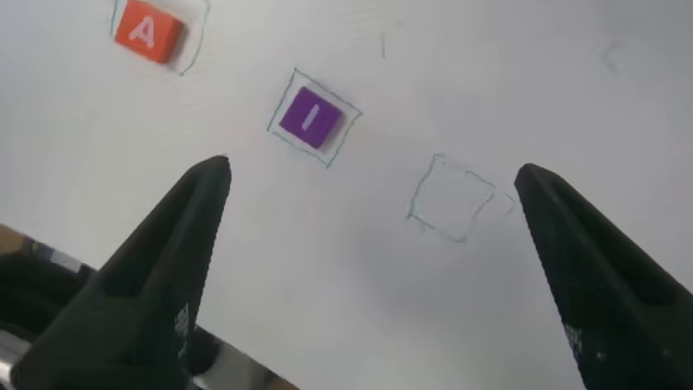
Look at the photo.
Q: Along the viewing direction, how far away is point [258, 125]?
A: 0.276 meters
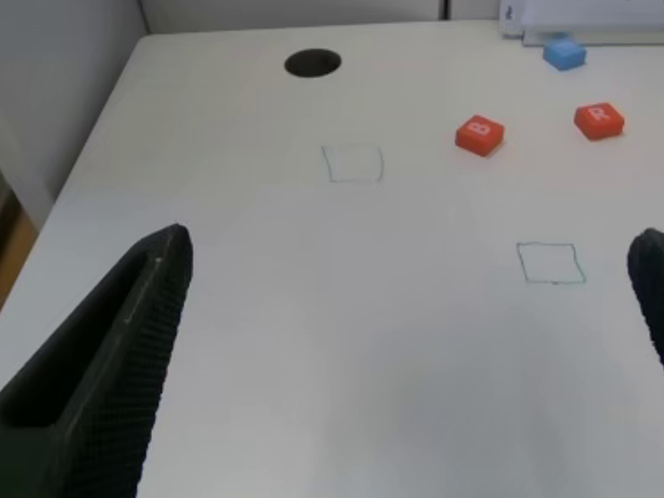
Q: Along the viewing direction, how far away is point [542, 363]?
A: 0.343 meters
